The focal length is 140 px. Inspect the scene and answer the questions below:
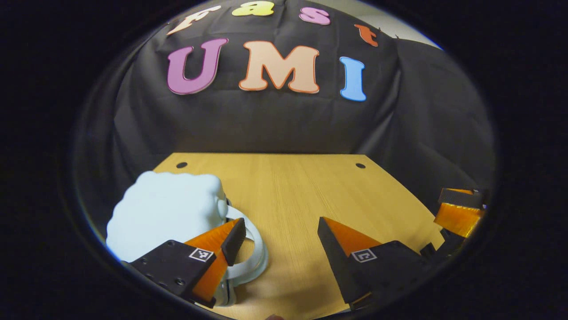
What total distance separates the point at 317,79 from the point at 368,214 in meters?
0.63

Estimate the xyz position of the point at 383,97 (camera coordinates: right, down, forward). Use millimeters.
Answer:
(602, -446, 607)

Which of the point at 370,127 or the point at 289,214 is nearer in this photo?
the point at 289,214

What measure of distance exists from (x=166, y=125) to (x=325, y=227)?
75.8cm

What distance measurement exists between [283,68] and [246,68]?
15.5 centimetres

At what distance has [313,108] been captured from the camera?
0.60m

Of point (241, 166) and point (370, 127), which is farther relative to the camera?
point (370, 127)

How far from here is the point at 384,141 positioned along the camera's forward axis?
71.6 centimetres

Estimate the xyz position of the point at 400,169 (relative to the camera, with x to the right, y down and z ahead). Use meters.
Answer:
(0.761, 0.048, 0.687)

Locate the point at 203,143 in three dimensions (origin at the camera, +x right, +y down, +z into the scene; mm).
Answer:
(-380, -104, 590)

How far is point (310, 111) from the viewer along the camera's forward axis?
0.61 m

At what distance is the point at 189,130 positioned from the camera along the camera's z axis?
53.7 centimetres

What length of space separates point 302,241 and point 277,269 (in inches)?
3.73

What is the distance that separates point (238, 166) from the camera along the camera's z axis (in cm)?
54.3

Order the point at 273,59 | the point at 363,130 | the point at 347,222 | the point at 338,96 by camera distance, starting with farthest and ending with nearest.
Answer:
the point at 363,130, the point at 338,96, the point at 273,59, the point at 347,222

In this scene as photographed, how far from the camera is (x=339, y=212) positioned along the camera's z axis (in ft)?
1.15

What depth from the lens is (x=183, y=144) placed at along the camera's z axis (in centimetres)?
56.8

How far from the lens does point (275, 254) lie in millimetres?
235

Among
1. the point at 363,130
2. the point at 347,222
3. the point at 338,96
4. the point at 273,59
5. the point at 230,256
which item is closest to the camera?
the point at 230,256

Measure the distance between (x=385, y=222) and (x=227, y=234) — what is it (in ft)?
1.37

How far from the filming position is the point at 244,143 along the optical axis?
637 mm

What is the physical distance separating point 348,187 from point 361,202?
8.6cm
